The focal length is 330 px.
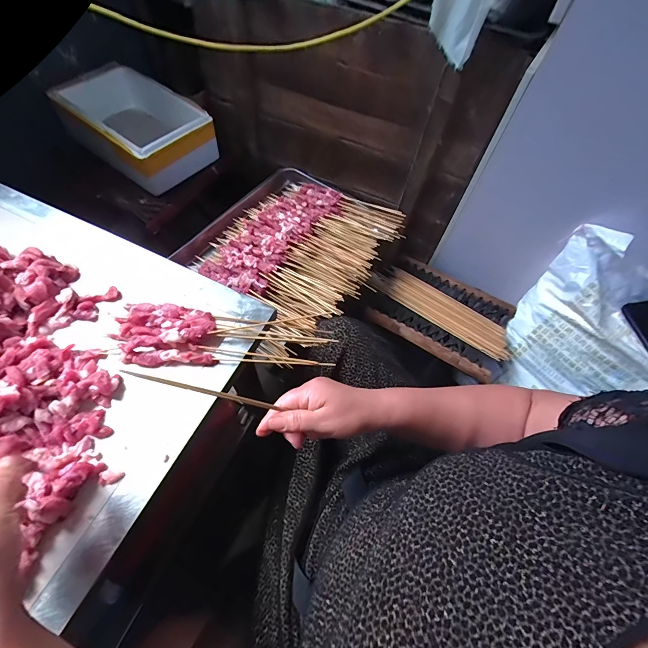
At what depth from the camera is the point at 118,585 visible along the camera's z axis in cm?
70.0

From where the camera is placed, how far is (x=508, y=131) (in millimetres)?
455

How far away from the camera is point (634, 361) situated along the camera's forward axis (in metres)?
0.63

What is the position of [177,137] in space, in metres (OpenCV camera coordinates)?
(-0.358, -0.457, 0.817)

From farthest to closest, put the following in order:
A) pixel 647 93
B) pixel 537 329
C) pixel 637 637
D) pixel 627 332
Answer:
pixel 537 329 > pixel 627 332 > pixel 647 93 > pixel 637 637

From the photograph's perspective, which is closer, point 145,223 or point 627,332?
point 627,332

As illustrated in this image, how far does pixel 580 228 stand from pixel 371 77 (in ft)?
1.73

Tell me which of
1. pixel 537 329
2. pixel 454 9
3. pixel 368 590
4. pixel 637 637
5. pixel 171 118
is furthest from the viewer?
pixel 171 118

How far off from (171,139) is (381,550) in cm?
92.3

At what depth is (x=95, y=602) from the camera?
65.4cm

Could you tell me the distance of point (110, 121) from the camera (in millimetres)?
873

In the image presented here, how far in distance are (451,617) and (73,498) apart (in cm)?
36.0

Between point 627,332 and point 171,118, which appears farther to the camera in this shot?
point 171,118

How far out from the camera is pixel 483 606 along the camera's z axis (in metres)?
0.20

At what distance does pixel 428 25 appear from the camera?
625 millimetres

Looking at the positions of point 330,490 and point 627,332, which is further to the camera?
point 627,332

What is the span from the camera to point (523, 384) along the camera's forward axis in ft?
2.64

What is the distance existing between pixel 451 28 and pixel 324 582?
2.784 feet

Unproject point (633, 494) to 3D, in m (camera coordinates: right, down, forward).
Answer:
(0.178, 0.098, 0.192)

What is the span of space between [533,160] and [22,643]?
0.74 meters

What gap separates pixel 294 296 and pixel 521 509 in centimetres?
50.0

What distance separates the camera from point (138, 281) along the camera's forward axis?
48.3cm

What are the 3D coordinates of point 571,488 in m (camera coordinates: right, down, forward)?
(0.159, 0.105, 0.214)
